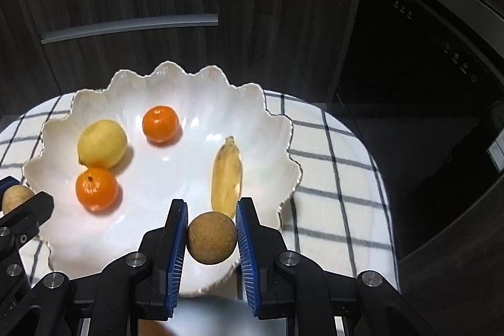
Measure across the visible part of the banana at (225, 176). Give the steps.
True size ≈ 3.0 cm
Opposite edges: (212, 176), (241, 177)
Size in pixels = √((241 - 212)² + (177 - 176)²) = 29 px
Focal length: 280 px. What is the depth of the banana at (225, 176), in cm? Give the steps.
Distance from the camera = focal length × true size / size in pixels = 280 × 3.0 / 29 = 29.0 cm
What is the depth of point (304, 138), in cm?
35.1
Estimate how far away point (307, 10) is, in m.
0.708
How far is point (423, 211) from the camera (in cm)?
42.4
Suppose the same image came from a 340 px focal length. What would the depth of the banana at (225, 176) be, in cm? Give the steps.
Distance from the camera = focal length × true size / size in pixels = 340 × 3.0 / 29 = 35.2 cm
